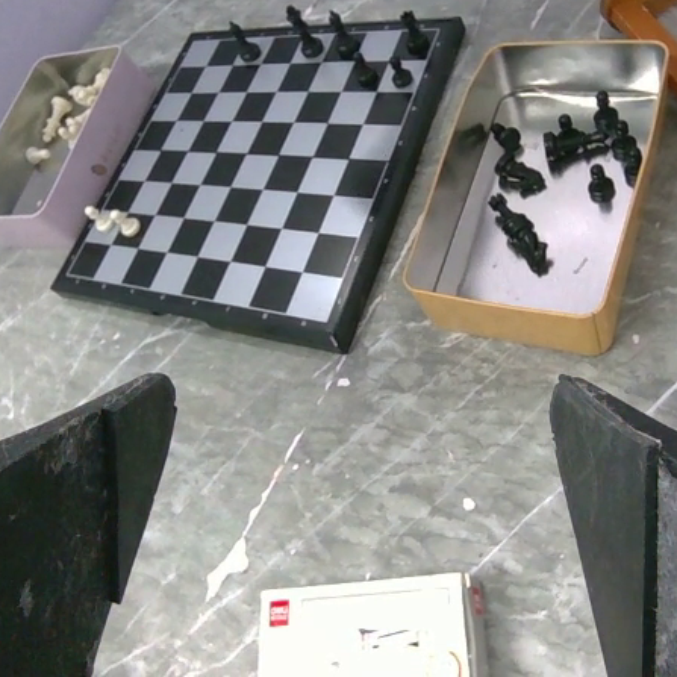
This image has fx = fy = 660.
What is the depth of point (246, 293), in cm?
46.3
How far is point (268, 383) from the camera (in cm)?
44.2
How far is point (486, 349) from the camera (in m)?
0.398
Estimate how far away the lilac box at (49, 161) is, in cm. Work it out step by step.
Physical span: about 21.6 cm
Opposite edges: (3, 245), (115, 46)
Apparent span = sqrt((115 - 3)^2 + (245 - 46)^2) = 228 px
Depth = focal length * physical span / apparent span = 660 * 21.6 / 228 = 62.5 cm
